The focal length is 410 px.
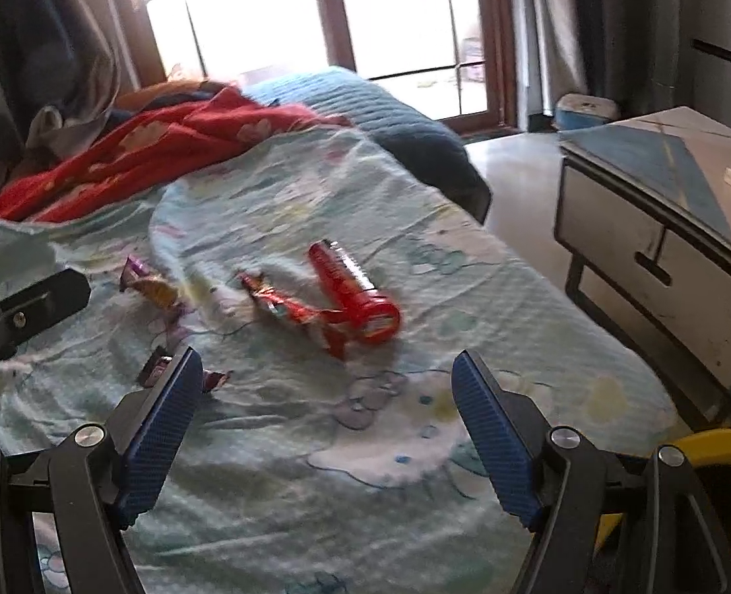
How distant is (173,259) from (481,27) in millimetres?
1923

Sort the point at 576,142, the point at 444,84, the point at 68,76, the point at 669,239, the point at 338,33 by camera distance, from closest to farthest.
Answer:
1. the point at 669,239
2. the point at 576,142
3. the point at 68,76
4. the point at 338,33
5. the point at 444,84

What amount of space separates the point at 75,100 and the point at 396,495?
4.571 feet

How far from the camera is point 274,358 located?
25.8 centimetres

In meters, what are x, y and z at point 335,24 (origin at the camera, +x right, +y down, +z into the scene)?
(-0.103, -1.116, 1.397)

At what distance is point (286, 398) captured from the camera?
23.4cm

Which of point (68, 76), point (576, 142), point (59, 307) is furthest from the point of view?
point (68, 76)

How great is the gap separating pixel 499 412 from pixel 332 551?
0.12 meters

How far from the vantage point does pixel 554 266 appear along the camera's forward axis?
3.749 ft

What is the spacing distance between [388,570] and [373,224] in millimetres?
280

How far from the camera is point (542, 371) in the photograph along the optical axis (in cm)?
22.4

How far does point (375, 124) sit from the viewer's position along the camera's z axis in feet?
2.64

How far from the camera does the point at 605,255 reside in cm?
78.7

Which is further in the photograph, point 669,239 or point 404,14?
point 404,14

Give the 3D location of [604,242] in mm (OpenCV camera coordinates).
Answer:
(531, -104, 778)

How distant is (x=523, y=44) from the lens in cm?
154.8

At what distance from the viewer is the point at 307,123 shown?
53.5 centimetres

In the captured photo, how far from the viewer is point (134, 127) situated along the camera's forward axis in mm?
594

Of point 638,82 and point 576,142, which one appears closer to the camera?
point 576,142

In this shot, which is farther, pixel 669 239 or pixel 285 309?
pixel 669 239

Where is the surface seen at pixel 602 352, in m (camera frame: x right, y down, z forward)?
(0.151, 0.039, 0.226)

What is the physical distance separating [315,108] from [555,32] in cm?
130.1

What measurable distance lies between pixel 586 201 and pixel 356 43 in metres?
1.29
